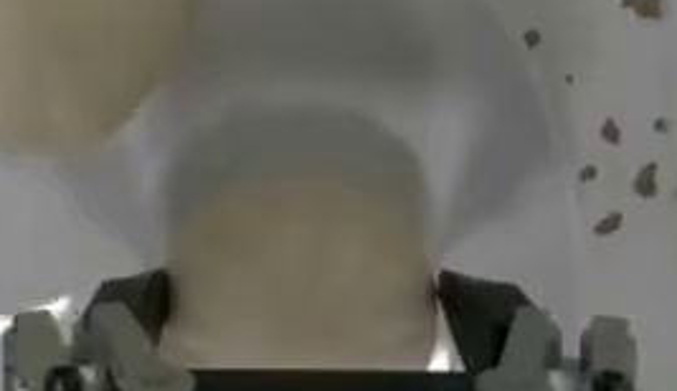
- Work out how far pixel (19, 46) is from the camera's viewpoint.
- 0.190 meters
- What's the camera's distance to pixel (209, 46)?
- 0.233 meters
- Please give distance of pixel (351, 19) from pixel (675, 196).
- 0.124 meters
- What's the depth to pixel (675, 196)?
- 0.277 meters
- Estimate the camera's range to pixel (226, 186).
- 0.240 meters
- Judging from the image, how far is pixel (209, 46) from pixel (1, 217)?
- 0.075 meters
